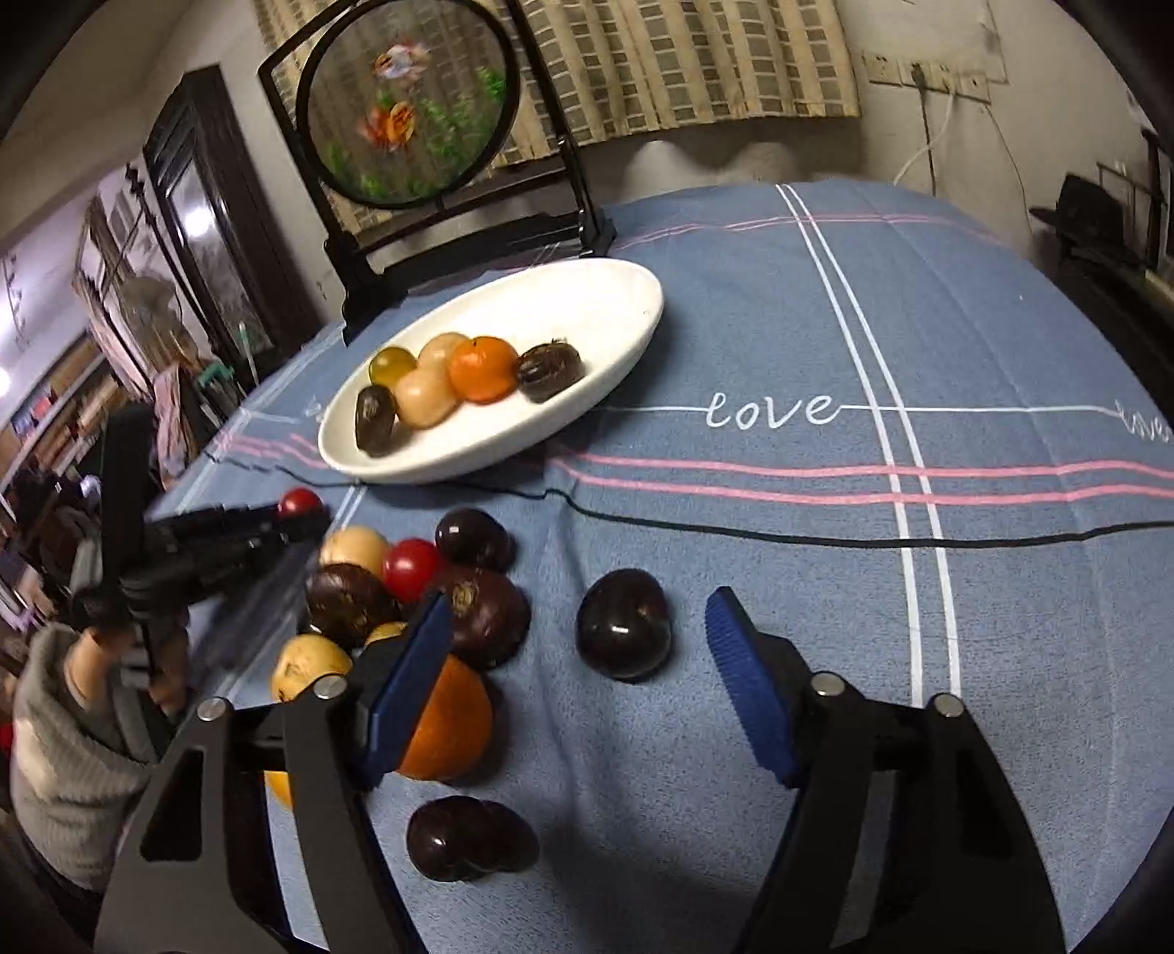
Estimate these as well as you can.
Operator: Jaw opening for the dark glossy fruit seen at <623, 623>? (in meters)
Robot: approx. 0.030 meters
Operator: So how far away from us is the dark glossy fruit seen at <623, 623> in this picture? (in meters)
Robot: approx. 0.130 meters
